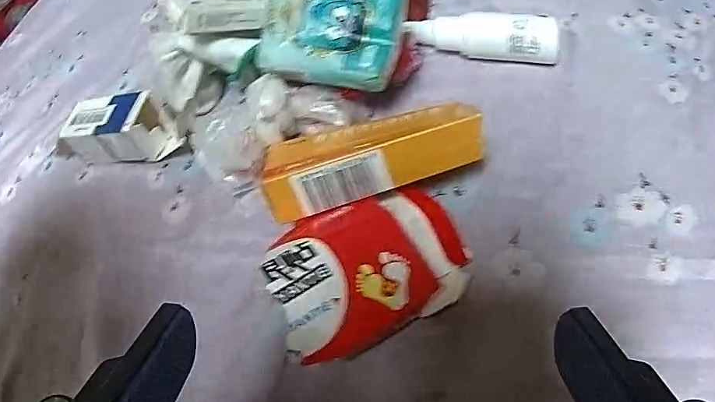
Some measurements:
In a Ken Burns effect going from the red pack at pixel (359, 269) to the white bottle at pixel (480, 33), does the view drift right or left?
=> right
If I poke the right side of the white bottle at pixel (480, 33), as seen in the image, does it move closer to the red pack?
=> yes
